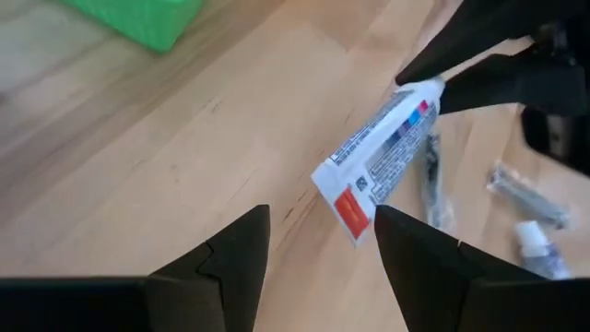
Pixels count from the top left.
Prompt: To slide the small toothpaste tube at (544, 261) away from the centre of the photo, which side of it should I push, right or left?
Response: left

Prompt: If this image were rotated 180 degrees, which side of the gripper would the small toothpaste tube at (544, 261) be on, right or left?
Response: left

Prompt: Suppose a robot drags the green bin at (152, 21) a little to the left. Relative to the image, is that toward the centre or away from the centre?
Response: away from the centre

